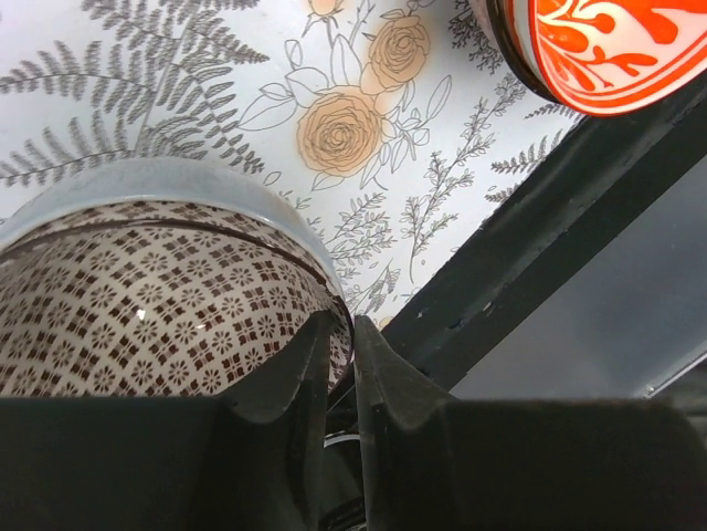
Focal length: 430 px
<question>How far back from the lens is the spot at pixel (346, 22) (m)? Leave out the unit.</question>
<answer>0.162</answer>
<question>distance from camera to the spot at pixel (435, 267) (m)? Leave out the unit.</question>
<answer>0.270</answer>
<question>I'd like the distance from the camera to the spot at pixel (52, 96). Report lengths in m. Leave out the unit.</question>
<answer>0.144</answer>
<question>What depth does the camera see the spot at pixel (74, 330) at (m)? Leave out the unit.</question>
<answer>0.161</answer>
